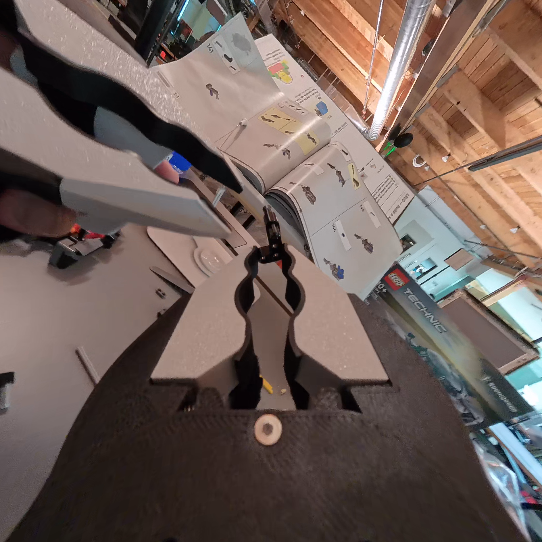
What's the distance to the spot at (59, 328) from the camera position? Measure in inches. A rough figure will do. approximately 9 in
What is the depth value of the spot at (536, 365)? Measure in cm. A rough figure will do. approximately 438 cm
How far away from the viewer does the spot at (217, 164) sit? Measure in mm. approximately 120 mm
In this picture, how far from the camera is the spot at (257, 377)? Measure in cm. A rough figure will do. approximately 35 cm
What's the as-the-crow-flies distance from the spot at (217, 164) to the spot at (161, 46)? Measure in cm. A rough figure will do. approximately 419 cm
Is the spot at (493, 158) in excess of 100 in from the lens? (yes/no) yes
